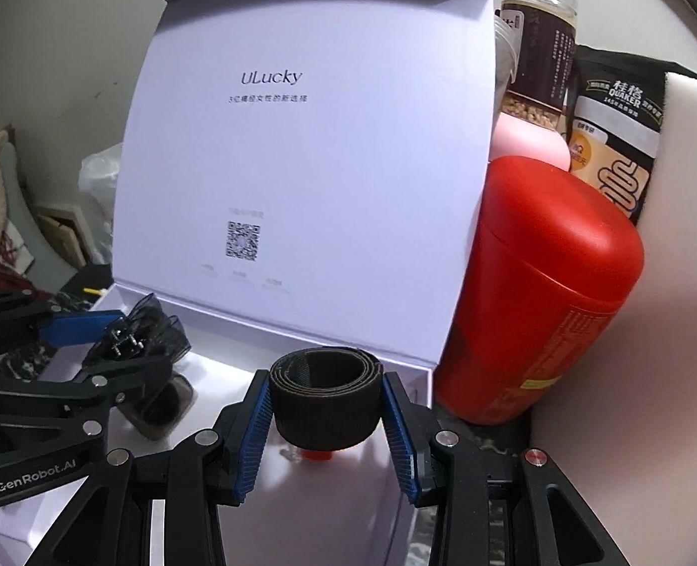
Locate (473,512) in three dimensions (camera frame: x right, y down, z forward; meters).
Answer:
(0.027, 0.047, 0.048)

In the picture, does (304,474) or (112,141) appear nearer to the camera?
(304,474)

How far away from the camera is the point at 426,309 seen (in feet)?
0.476

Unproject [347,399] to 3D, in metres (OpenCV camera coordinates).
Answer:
(0.000, 0.038, 0.095)

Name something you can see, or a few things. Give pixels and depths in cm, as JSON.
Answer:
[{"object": "rolled black hook-and-loop strap", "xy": [326, 396], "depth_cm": 9.3}]

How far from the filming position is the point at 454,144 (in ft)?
0.412

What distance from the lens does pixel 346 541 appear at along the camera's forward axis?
0.124 metres

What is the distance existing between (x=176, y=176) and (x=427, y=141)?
137mm

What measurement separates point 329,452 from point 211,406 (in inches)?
3.25

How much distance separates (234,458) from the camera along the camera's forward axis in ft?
0.217

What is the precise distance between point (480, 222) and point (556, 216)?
3.9 centimetres

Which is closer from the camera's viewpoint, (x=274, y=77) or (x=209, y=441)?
(x=209, y=441)

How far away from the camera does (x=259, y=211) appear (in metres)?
0.148

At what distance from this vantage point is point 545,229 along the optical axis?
4.05 inches

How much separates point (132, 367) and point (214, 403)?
7.7cm

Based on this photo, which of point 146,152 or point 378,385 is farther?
point 146,152

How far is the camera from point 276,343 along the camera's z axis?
0.548 ft

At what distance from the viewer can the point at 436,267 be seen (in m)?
0.140
